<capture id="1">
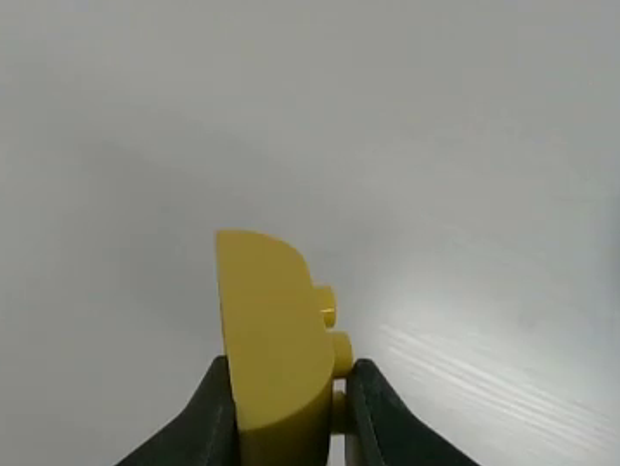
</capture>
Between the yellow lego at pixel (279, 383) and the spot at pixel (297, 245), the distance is 0.295 m.
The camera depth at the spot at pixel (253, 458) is 0.116 m.
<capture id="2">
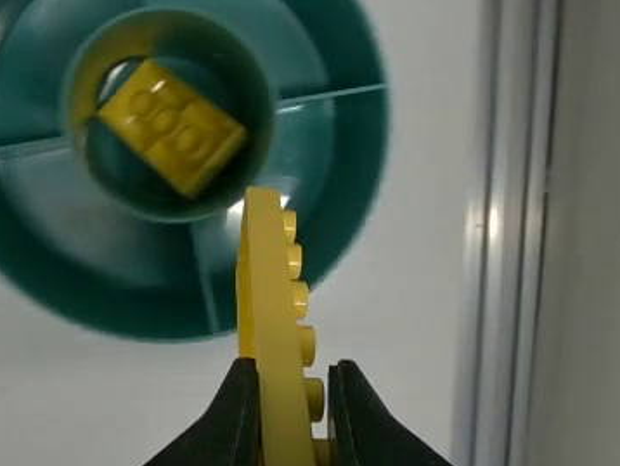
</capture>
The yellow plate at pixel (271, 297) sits 0.148 m from the camera.
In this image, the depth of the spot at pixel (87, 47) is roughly 0.189 m.
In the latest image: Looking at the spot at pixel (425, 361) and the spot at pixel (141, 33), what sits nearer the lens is the spot at pixel (141, 33).
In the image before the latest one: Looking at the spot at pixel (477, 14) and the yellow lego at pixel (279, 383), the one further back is the spot at pixel (477, 14).
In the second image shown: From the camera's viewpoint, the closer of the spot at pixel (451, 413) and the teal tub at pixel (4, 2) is the teal tub at pixel (4, 2).
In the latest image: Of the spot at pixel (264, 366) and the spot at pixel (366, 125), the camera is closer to the spot at pixel (264, 366).
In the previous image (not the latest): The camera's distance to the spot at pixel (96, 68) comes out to 0.428 m.
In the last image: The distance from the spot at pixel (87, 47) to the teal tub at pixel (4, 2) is 0.080 m.
